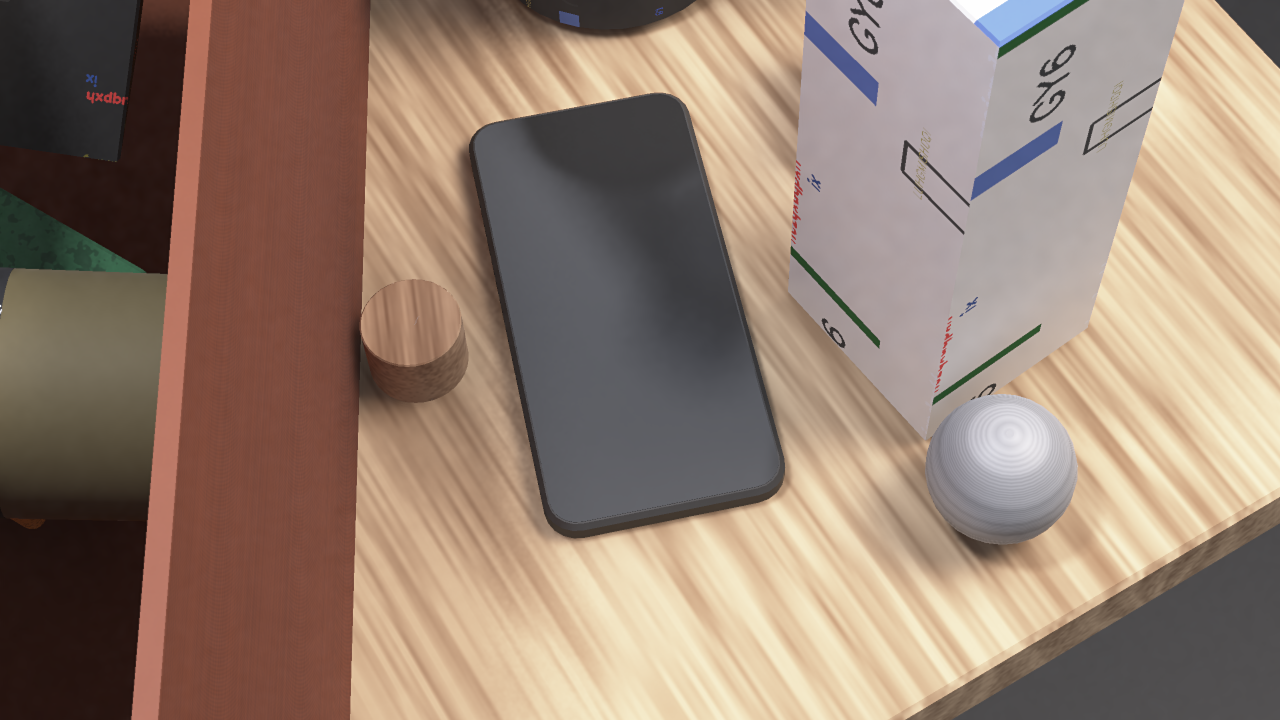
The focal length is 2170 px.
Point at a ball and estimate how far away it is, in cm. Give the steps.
Position in the image: (1001, 469)
Endpoints: (948, 415), (1054, 522)
Span in the image = √((1054 − 948)² + (522 − 415)²) = 151 px
Physical span ≈ 4.2 cm
Distance from the camera = focal length × physical span ÷ span in the image = 2170 × 4.2 ÷ 151 = 60.4 cm
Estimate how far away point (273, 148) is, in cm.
52.6
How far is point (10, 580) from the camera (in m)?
0.630
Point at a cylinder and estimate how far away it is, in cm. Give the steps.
Position in the image: (414, 340)
Endpoints: (400, 281), (429, 400)
Span in the image = √((429 − 400)² + (400 − 281)²) = 122 px
Physical span ≈ 3.7 cm
Distance from the camera = focal length × physical span ÷ span in the image = 2170 × 3.7 ÷ 122 = 65.8 cm
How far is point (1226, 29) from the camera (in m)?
0.722
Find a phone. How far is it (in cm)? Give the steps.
Position in the image: (623, 317)
Endpoints: (507, 337), (737, 289)
Span in the image = √((737 − 507)² + (337 − 289)²) = 235 px
Physical span ≈ 7.2 cm
Distance from the camera = focal length × physical span ÷ span in the image = 2170 × 7.2 ÷ 235 = 66.5 cm
